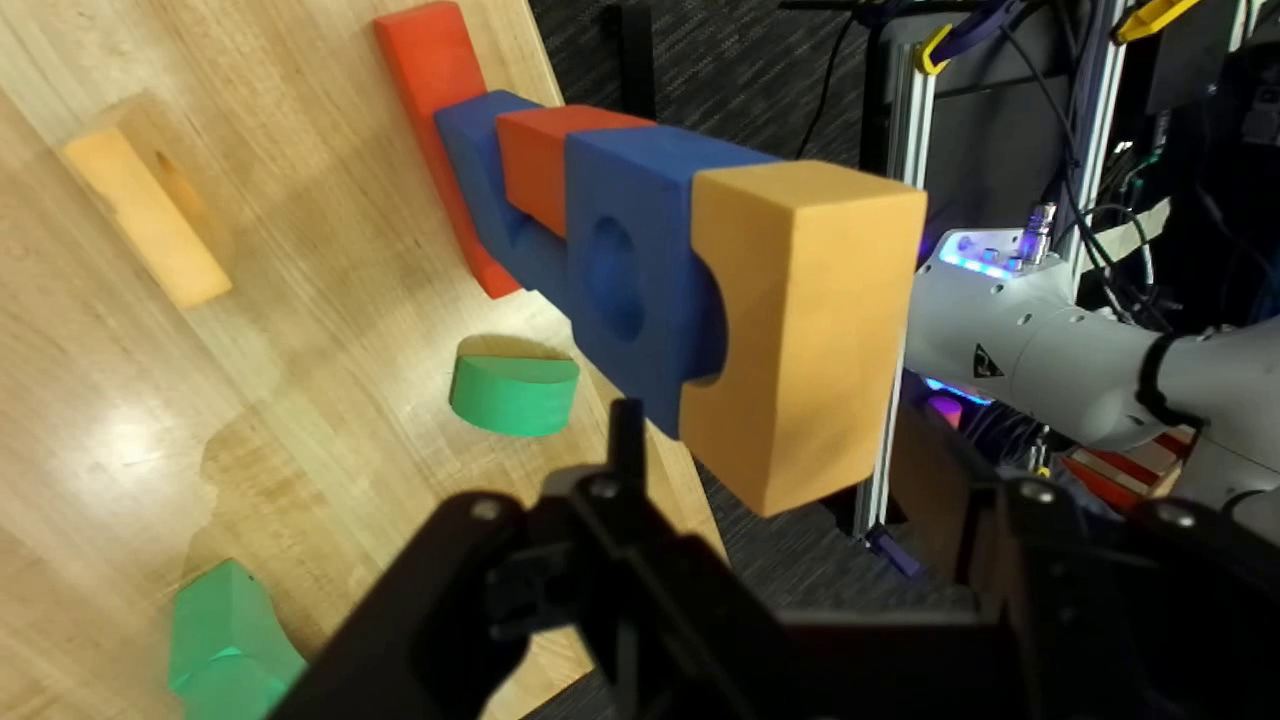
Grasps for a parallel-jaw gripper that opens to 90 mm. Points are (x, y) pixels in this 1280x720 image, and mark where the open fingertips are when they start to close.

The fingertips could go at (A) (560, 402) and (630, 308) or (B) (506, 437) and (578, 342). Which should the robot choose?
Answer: B

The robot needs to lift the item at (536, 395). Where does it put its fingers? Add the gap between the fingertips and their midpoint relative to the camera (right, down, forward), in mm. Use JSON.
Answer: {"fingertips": [[496, 442], [513, 331]], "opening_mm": 79, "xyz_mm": [-88, 19, 474]}

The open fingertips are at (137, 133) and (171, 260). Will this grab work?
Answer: No

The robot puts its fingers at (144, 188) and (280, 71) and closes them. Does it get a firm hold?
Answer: No

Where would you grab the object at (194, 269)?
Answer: [[106, 228], [208, 182]]

